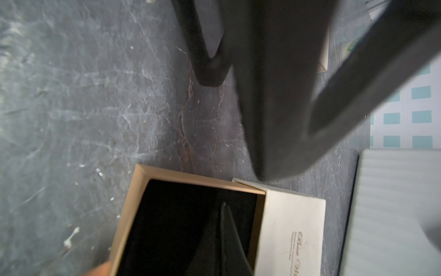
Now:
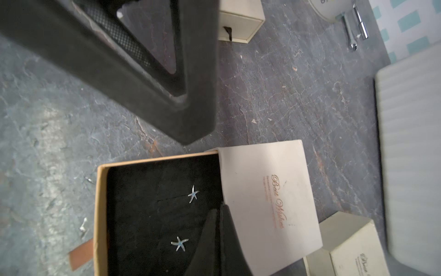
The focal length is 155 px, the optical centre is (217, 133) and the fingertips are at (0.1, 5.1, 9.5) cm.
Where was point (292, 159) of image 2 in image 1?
[315, 219]
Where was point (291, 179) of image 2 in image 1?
[310, 240]
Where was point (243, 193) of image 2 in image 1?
[274, 247]
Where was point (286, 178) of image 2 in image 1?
[307, 238]
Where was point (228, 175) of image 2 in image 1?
[268, 223]
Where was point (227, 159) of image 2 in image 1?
[270, 203]
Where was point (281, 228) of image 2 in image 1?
out of view
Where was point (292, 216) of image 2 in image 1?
out of view
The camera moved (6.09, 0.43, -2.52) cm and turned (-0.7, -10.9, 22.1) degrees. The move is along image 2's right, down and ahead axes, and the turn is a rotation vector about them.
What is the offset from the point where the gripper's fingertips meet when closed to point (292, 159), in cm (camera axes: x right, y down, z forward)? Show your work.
Match in image 1: (315, 219)
Lens distortion: small
Corrected for the turn = (315, 219) rotated by (0.7, 10.9, -22.1) degrees = (393, 175)
Parallax in x = 393 - 292 = 101 px
Pixels from centre = 393 - 217 = 176 px
Depth = (focal length × move right - pixels from centre × move ahead) / parallax = (155 × 6.09 - 176 × (-2.52)) / 101 = (943.95 - (-443.52)) / 101 = 1387.47 / 101 = 13.7 cm
Right of the camera = (x - centre x) × depth / focal length = (292 - 217) × 13.7 / 155 = 6.6 cm
Down from the camera = (y - centre y) × depth / focal length = (159 - 133) × 13.7 / 155 = 2.3 cm
Offset = (right, down, depth) - fingertips = (6.6, 2.3, 13.7) - (0.1, 5.1, 9.5) = (6.5, -2.8, 4.2) cm
Between the fingers? no
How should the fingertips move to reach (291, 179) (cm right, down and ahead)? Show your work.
Match in image 1: (310, 240)
Lens distortion: small
Corrected for the turn = (310, 240) rotated by (0.7, 10.9, -22.1) degrees = (396, 200)
Parallax in x = 396 - 291 = 105 px
Pixels from centre = 396 - 217 = 179 px
Depth = (focal length × move right - pixels from centre × move ahead) / parallax = (155 × 6.09 - 179 × (-2.52)) / 105 = (943.95 - (-451.08)) / 105 = 1395.03 / 105 = 13.3 cm
Right of the camera ≈ 6.4 cm
Down from the camera ≈ 3.7 cm
Offset = (right, down, depth) - fingertips = (6.4, 3.7, 13.3) - (0.1, 5.1, 9.5) = (6.3, -1.4, 3.8) cm
Between the fingers? no
